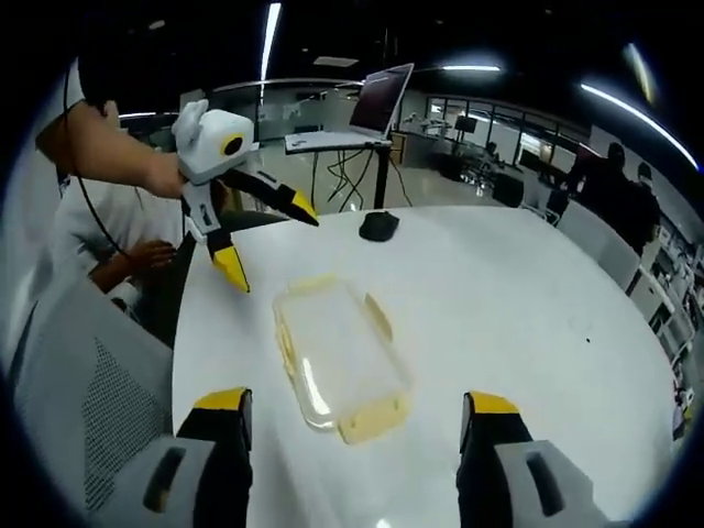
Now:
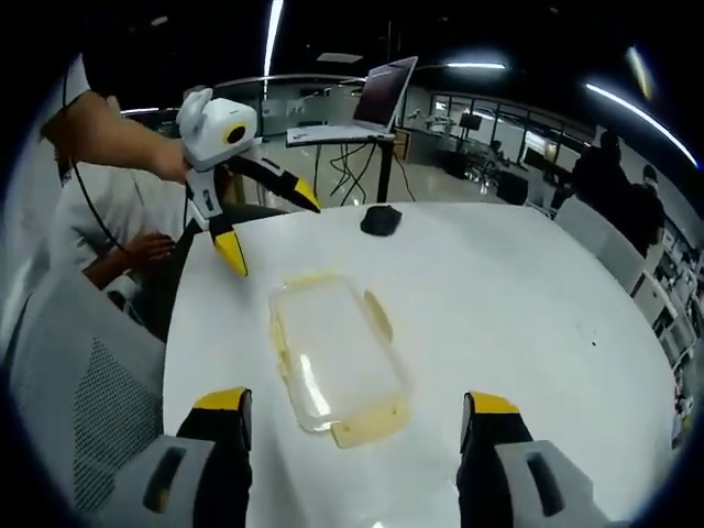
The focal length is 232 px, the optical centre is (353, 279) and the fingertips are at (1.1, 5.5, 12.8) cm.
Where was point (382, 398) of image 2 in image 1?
[383, 396]
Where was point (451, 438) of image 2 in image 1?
[452, 432]
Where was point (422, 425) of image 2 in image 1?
[424, 420]
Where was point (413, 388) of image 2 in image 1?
[413, 385]
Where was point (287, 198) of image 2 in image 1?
[285, 212]
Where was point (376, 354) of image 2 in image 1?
[377, 354]
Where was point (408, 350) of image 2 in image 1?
[408, 349]
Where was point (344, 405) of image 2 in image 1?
[345, 404]
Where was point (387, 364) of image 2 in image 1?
[388, 363]
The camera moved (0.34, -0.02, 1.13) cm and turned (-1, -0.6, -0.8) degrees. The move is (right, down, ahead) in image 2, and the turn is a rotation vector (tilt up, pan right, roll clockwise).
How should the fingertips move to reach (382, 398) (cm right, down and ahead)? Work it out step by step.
In image 1: (383, 396)
Lens distortion: small
Without the rotation = (383, 396) rotated by (1, 0.6, 0.8) degrees = (384, 392)
Disparity in y = 392 - 398 = -6 px, too small to triangulate
Depth ≈ 18.7 cm
Right of the camera ≈ 2.7 cm
Down from the camera ≈ 10.7 cm
Offset = (right, down, depth) - fingertips = (2.7, 10.7, 18.7) - (1.1, 5.5, 12.8) = (1.6, 5.2, 5.9) cm
Is that point where the fingertips would close? no
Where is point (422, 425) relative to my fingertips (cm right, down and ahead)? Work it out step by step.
In image 1: (424, 420)
Lens distortion: too large to triangulate
Depth ≈ 16.8 cm
Right of the camera ≈ 6.1 cm
Down from the camera ≈ 12.8 cm
Offset = (right, down, depth) - fingertips = (6.1, 12.8, 16.8) - (1.1, 5.5, 12.8) = (5.0, 7.3, 4.0) cm
Is that point where the fingertips would close? no
